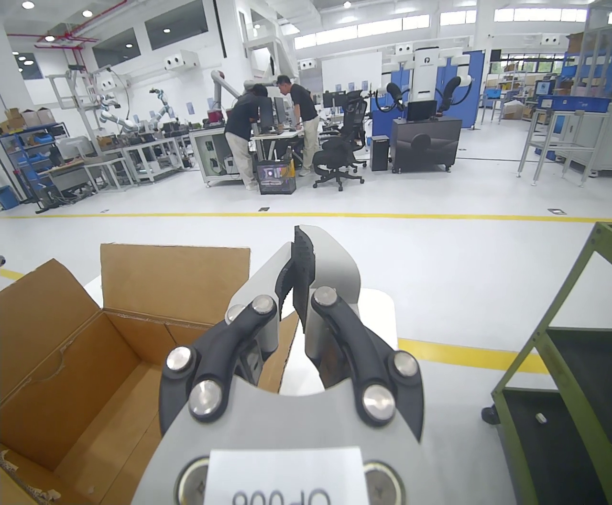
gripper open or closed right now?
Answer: The gripper looks closed, with its fingertips together.
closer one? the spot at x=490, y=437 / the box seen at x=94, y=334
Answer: the box seen at x=94, y=334
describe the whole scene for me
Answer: A two-fingered gripper points out over a white surface, with an open, empty-looking cardboard box on the left and a green-framed cart with dark shelves on the right. Beyond a yellow floor line, two people in dark shirts lean over a desk beside a black office chair. Robot arms, workbenches and shelving fill the back of the bright room.
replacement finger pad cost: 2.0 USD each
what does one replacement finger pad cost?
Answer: 2.0 USD
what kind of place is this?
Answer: a robotics lab or workshop
